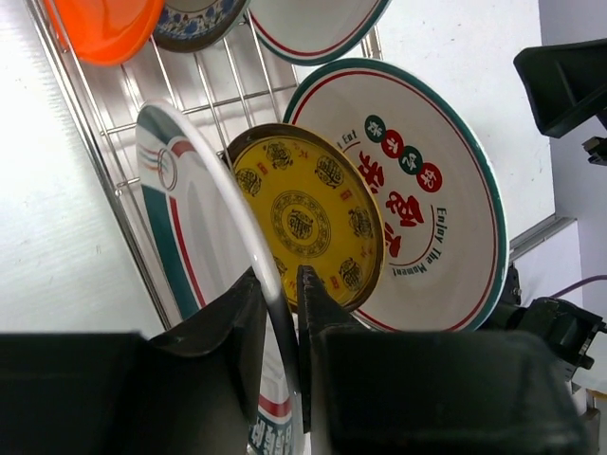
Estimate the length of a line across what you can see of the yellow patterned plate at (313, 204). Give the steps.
Actual size ≈ 13.8 cm
Edges: (277, 124), (355, 307)
Size in pixels = √((355 − 277)² + (307 − 124)²) = 199 px
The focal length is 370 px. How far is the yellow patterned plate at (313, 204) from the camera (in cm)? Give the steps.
Depth = focal length × actual size ÷ size in pixels = 370 × 13.8 ÷ 199 = 25.7 cm
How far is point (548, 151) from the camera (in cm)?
58.6
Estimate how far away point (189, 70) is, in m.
0.305
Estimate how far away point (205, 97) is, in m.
0.315
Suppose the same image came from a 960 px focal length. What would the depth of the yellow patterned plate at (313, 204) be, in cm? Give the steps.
Depth = focal length × actual size ÷ size in pixels = 960 × 13.8 ÷ 199 = 66.6 cm
